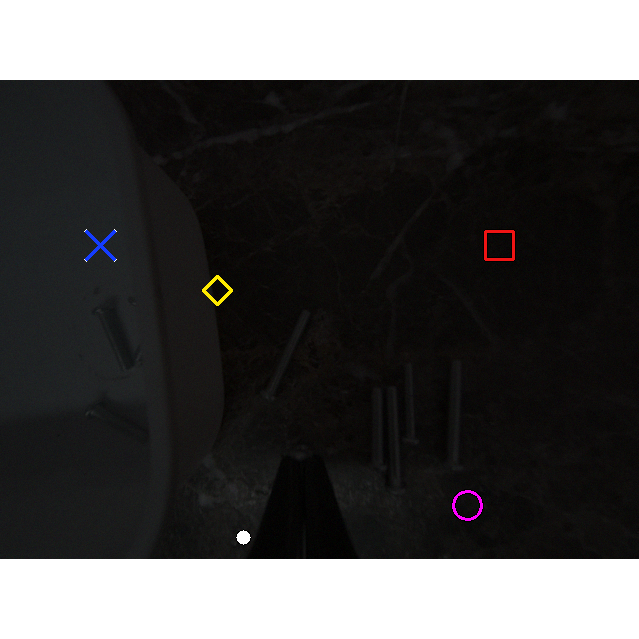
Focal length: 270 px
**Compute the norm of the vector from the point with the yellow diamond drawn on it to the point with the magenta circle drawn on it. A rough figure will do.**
Estimated: 15 cm.

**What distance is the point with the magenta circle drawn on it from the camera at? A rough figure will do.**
Maybe 13 cm.

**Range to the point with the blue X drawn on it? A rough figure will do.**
Roughly 14 cm from the viewpoint.

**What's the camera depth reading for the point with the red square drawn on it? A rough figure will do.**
I'd say 13 cm.

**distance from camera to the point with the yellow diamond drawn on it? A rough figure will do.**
Looks like 13 cm.

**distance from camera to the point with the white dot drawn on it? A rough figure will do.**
Somewhere near 13 cm.

